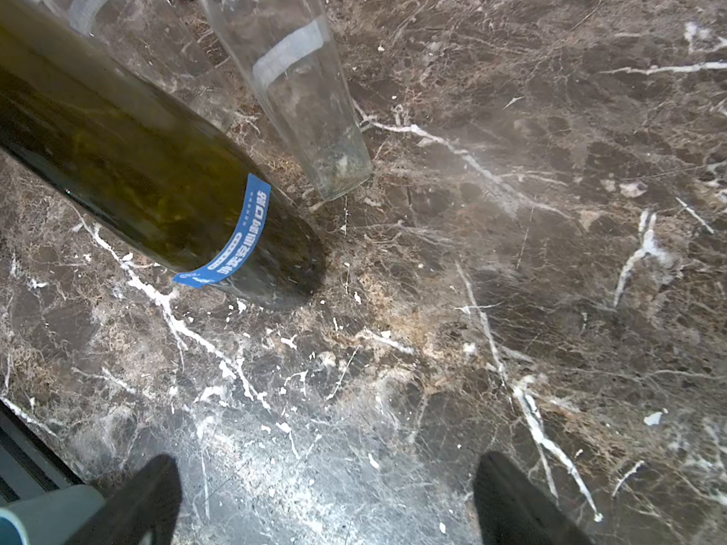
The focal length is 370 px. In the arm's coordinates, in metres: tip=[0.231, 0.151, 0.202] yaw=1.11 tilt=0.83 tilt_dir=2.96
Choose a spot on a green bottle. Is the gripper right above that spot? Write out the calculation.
Green bottle: pixel (72, 120)
Spot straight below the gripper: (403, 423)
Error right in the image ≈ -0.091 m
Error up in the image ≈ 0.104 m
Image right, in the arm's axes = (cos(yaw), sin(yaw)) = (cos(1.11), sin(1.11)) = (0.445, 0.896)
Image up, in the arm's axes = (-sin(yaw), cos(yaw)) = (-0.896, 0.445)
Move = error right × image right + error up × image up = -0.091 × (0.445, 0.896) + 0.104 × (-0.896, 0.445) = (-0.134, -0.035) m
Target = tip + move = (0.231, 0.151) + (-0.134, -0.035) = (0.097, 0.116) m
Length of the move = √((-0.134)² + (-0.035)²) = 0.138 m
Lined up (within 0.02 m)? 0.138 ≥ 0.02, so no
